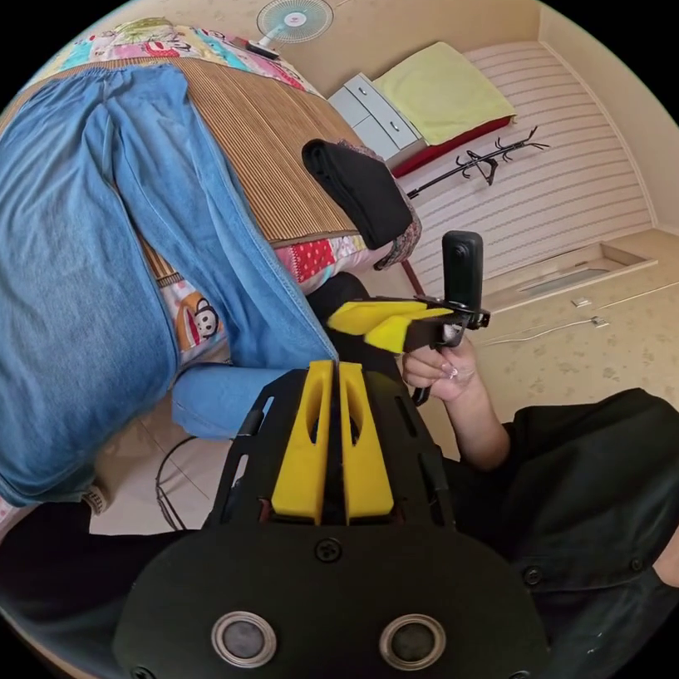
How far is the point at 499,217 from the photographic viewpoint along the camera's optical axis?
1986 millimetres

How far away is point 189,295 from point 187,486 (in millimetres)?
960

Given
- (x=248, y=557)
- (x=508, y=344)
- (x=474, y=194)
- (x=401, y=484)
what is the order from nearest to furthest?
(x=248, y=557) → (x=401, y=484) → (x=508, y=344) → (x=474, y=194)

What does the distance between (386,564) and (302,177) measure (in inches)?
22.35

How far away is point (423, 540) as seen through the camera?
0.135ft

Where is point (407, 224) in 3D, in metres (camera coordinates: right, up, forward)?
(0.237, 0.408, 0.762)

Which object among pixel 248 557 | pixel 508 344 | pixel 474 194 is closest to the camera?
pixel 248 557

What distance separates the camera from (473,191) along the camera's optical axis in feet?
6.50

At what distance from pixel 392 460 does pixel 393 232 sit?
30.55 inches

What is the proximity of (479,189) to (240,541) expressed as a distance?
2.91 m

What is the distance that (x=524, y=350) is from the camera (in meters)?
1.14

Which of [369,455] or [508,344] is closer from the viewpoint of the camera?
[369,455]

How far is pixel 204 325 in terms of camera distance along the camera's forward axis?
0.33m

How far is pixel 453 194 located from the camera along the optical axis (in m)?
2.10

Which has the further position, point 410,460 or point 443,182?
point 443,182

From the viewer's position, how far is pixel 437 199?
221.5cm

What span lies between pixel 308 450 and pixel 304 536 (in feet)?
0.10

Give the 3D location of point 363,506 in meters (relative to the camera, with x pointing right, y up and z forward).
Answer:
(0.007, -0.047, 0.056)

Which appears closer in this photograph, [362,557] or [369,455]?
[362,557]

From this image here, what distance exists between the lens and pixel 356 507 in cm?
5.5

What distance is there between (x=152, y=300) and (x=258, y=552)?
32.7cm

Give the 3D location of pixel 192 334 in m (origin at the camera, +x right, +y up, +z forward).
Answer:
(-0.224, 0.013, 0.318)

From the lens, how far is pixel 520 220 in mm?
1876
